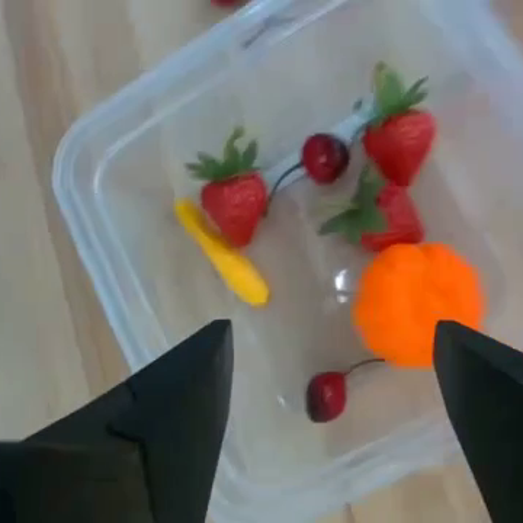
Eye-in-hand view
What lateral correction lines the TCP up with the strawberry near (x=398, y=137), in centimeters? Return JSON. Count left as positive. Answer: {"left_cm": -3.0}
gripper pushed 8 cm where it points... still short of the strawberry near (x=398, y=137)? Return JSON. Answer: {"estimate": true}
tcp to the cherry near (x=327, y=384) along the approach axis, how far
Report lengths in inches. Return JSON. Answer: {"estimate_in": 3.0}
